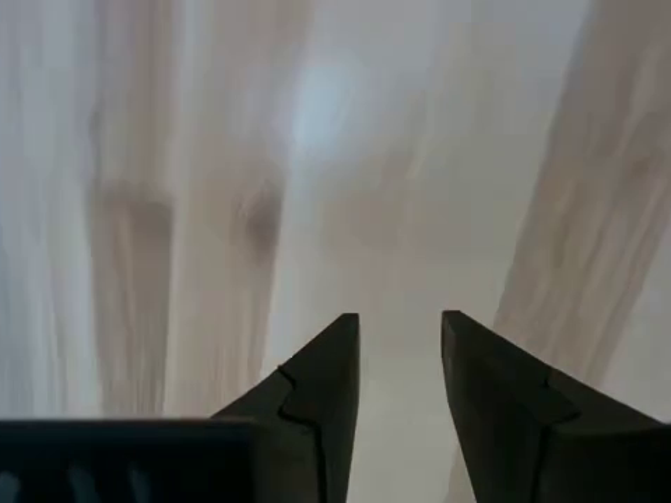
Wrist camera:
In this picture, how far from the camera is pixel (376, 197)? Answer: 16.4cm, roughly.
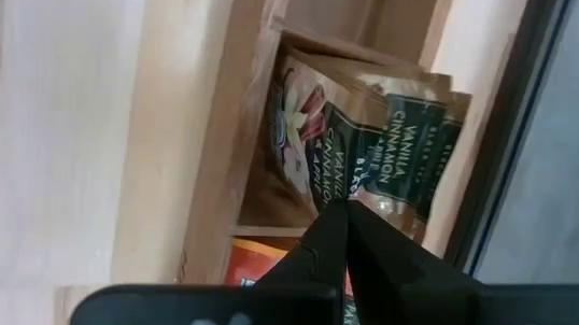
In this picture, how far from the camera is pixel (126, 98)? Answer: 15.0cm, roughly.
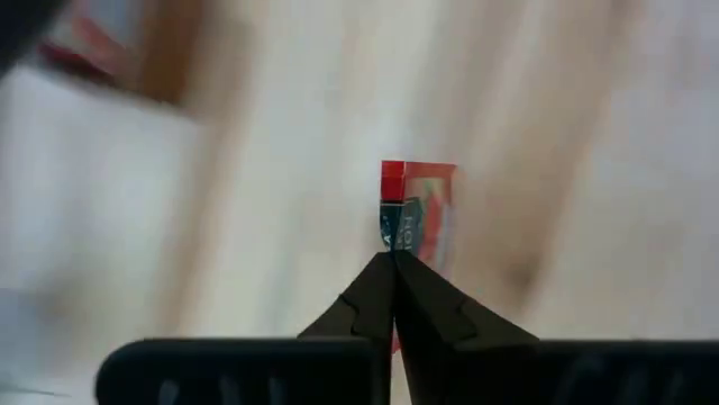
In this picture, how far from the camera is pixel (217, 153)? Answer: 22.1cm, roughly.
